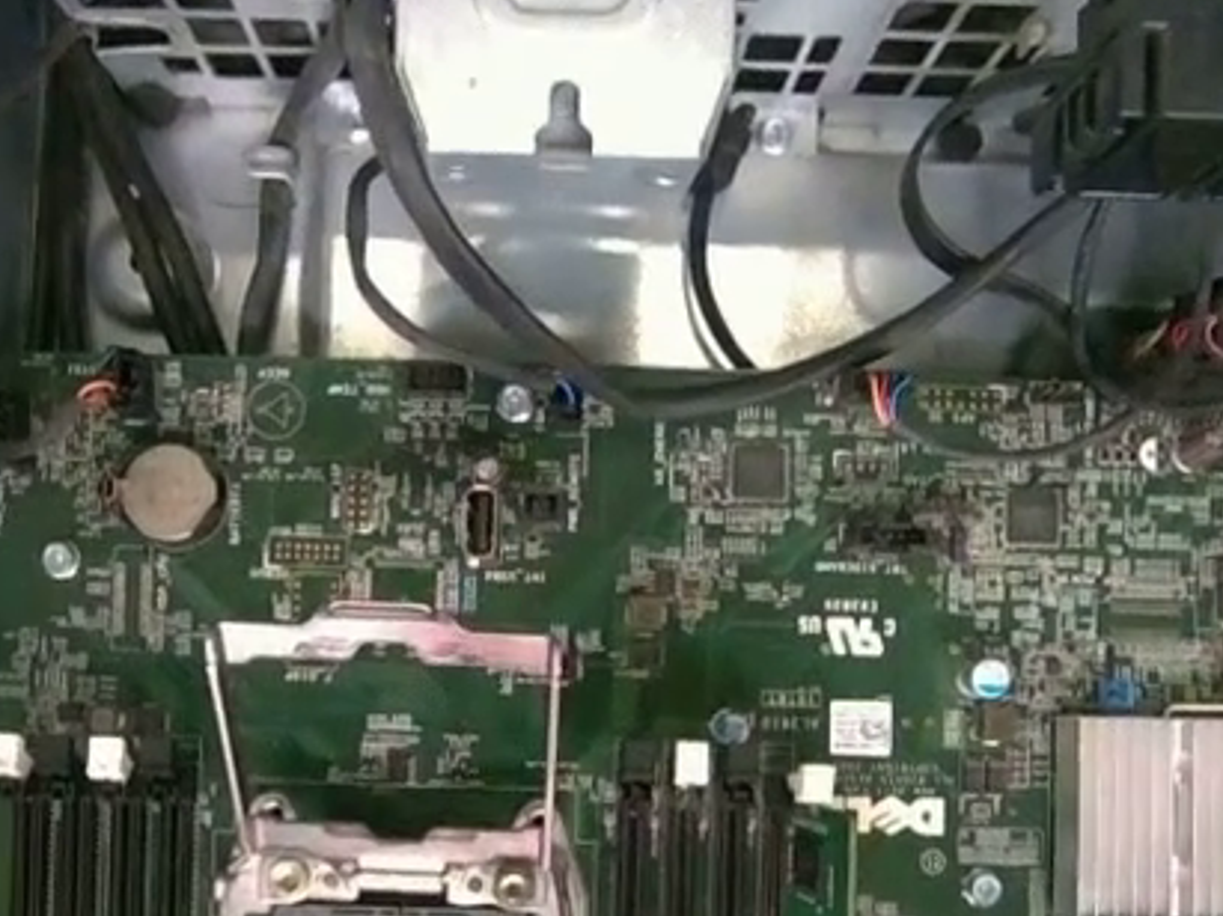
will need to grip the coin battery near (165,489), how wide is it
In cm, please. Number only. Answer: 2.1
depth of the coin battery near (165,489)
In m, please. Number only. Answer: 0.242
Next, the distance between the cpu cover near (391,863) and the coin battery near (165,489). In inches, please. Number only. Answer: 3.5
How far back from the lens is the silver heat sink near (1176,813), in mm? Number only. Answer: 235
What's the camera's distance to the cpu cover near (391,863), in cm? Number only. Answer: 23.7
